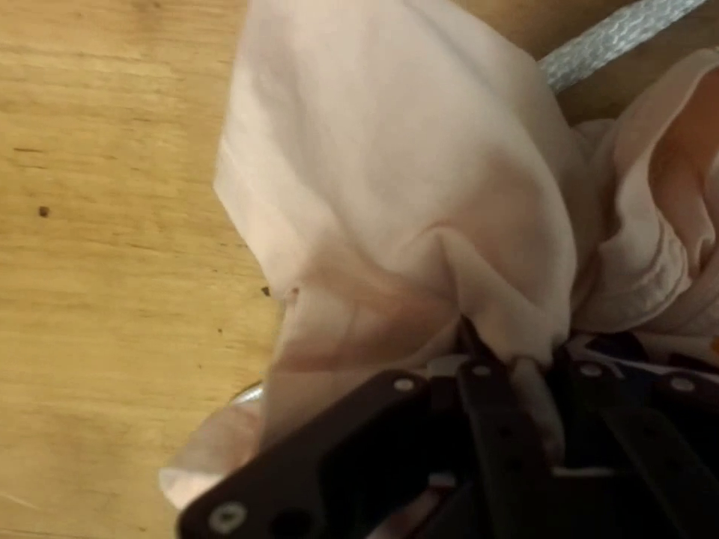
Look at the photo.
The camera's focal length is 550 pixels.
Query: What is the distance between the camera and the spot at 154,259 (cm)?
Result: It's about 23.5 cm away.
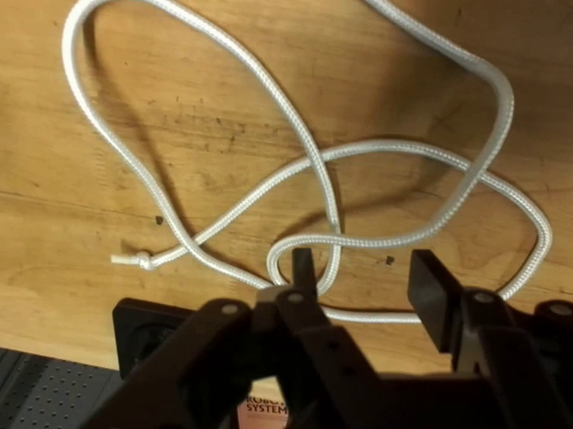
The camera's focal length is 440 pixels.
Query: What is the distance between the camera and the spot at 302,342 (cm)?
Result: It's about 9.8 cm away.
